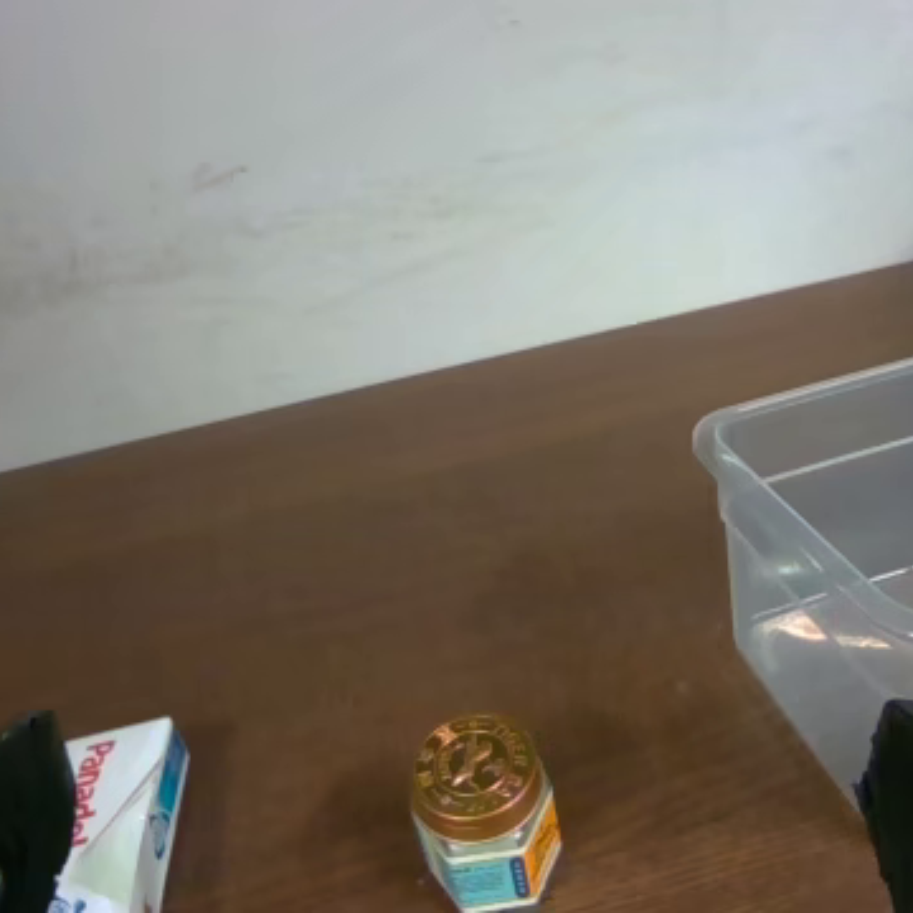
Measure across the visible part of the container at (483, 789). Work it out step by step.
True span ~ 4.0 cm
Edge pixels: (417, 826), (552, 801)
Span in the image = sqrt((552 - 417)**2 + (826 - 801)**2) = 137 px
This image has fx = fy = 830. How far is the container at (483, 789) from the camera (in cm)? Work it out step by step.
Distance = focal length * true span / span in the image = 830 * 4.0 / 137 = 24.2 cm
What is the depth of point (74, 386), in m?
0.59
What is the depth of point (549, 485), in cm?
46.4
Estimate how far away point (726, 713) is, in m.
0.31
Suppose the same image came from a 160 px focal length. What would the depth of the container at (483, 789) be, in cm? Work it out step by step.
Distance = focal length * true span / span in the image = 160 * 4.0 / 137 = 4.7 cm
